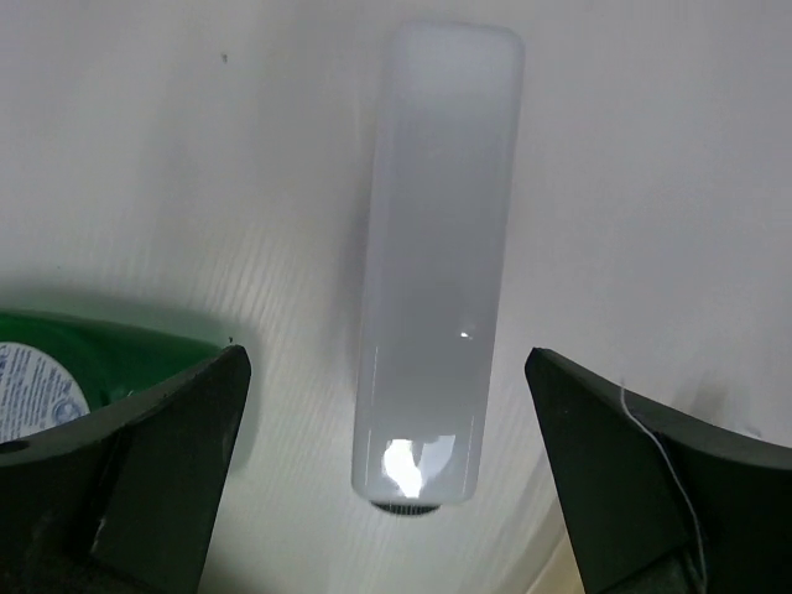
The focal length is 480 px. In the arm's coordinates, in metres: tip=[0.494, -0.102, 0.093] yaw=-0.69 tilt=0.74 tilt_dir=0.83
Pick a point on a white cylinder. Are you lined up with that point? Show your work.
White cylinder: at (433, 248)
Spot straight below the gripper: (390, 355)
Offset right in the picture: about 0.013 m
Offset up in the picture: about 0.036 m
Picture right, in the arm's axes = (cos(yaw), sin(yaw)) = (cos(-0.69), sin(-0.69)) = (0.771, -0.637)
Picture up, in the arm's axes = (-sin(yaw), cos(yaw)) = (0.637, 0.771)
Move = offset right * picture right + offset up * picture up = 0.013 * (0.771, -0.637) + 0.036 * (0.637, 0.771) = (0.033, 0.019) m
Target = tip + move = (0.494, -0.102) + (0.033, 0.019) = (0.527, -0.083) m
Distance to move = sqrt(0.033^2 + 0.019^2) = 0.038 m
Lined up (within 0.02 m)? 0.038 >= 0.02, so no
